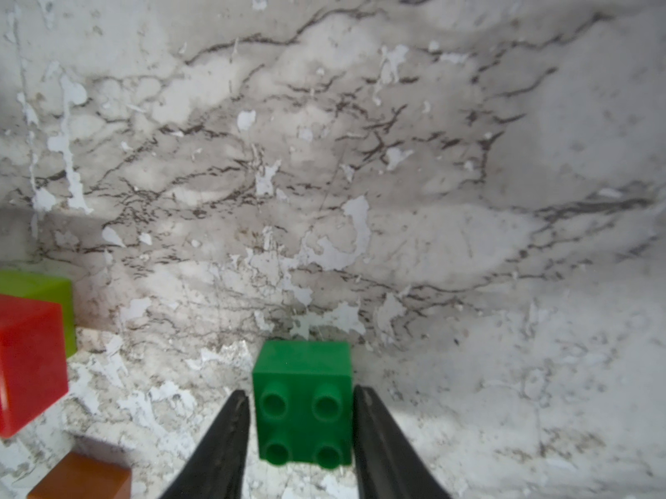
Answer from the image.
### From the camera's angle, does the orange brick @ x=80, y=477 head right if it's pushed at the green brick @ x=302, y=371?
yes

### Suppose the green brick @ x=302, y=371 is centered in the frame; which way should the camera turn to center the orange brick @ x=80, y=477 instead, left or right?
left

